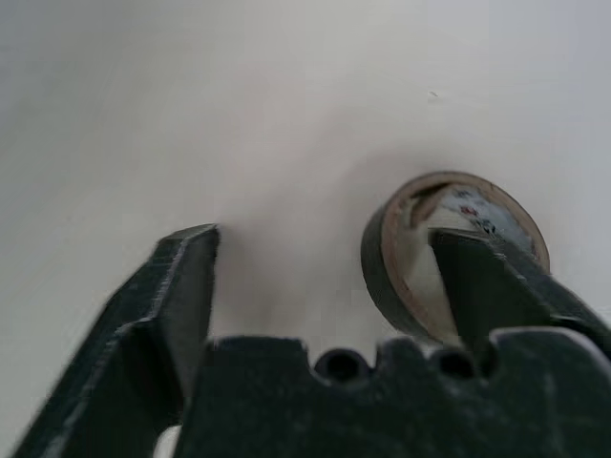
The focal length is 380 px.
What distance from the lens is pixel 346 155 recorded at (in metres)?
0.116

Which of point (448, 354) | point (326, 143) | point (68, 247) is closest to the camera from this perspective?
point (448, 354)

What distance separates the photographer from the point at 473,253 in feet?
0.271

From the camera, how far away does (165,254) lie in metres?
0.074

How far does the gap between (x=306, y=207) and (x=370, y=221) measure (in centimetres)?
1.9

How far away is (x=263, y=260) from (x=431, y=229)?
0.049 metres

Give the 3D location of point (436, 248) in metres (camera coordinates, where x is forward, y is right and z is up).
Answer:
(0.100, 0.036, -0.006)

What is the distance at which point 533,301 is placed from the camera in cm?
6.4

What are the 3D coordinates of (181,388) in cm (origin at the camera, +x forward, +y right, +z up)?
(6.6, -2.1, -2.9)

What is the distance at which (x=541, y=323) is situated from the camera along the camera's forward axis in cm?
6.3

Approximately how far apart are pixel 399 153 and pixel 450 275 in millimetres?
44

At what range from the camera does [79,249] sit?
93mm

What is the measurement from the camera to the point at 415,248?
0.107 meters

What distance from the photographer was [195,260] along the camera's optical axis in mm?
79

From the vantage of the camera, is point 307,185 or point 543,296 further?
point 307,185

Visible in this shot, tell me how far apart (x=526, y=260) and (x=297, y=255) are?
5.6 cm

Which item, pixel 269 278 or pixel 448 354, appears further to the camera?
pixel 269 278

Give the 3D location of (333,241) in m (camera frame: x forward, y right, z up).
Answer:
(0.109, 0.009, -0.004)

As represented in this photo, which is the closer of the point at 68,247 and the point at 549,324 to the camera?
the point at 549,324

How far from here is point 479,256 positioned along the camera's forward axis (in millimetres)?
80

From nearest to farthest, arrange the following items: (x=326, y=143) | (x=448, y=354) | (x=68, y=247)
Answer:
(x=448, y=354), (x=68, y=247), (x=326, y=143)

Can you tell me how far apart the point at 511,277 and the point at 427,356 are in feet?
0.077
